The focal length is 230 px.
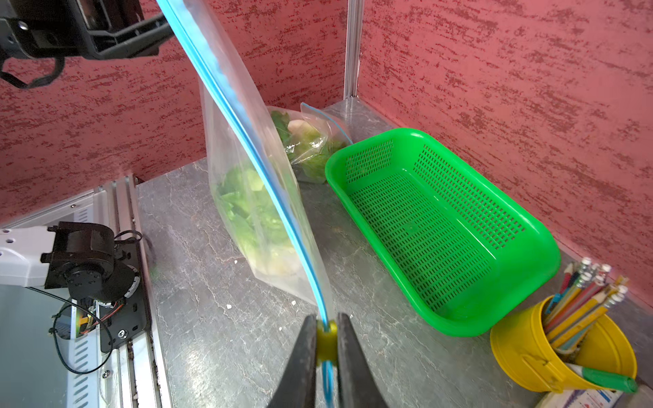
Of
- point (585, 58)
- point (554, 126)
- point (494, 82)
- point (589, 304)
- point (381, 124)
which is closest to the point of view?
point (589, 304)

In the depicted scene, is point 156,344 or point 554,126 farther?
point 554,126

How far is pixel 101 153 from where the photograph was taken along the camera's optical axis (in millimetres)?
550

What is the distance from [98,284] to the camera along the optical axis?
1.123 ft

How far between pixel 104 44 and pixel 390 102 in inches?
27.70

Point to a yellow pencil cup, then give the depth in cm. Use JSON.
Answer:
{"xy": [566, 346], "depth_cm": 28.0}

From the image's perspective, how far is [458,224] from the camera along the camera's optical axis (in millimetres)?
491

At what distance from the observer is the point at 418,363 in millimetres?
355

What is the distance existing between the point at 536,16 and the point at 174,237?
772mm

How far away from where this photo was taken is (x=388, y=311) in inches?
15.74

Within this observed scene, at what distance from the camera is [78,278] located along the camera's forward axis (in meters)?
0.316

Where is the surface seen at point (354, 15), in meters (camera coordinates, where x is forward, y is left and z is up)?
(0.670, -0.095, 0.504)

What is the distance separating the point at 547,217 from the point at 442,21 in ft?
1.483

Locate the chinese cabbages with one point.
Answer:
[248, 212]

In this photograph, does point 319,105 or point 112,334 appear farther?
point 319,105

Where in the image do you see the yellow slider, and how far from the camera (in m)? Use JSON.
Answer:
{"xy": [327, 339], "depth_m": 0.084}

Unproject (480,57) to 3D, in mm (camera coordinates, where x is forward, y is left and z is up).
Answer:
(465, -322, 271)

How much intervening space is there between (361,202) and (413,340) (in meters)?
0.270

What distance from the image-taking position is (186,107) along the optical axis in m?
0.591

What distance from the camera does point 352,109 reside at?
2.522ft

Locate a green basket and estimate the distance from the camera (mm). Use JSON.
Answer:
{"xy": [441, 229], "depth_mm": 485}
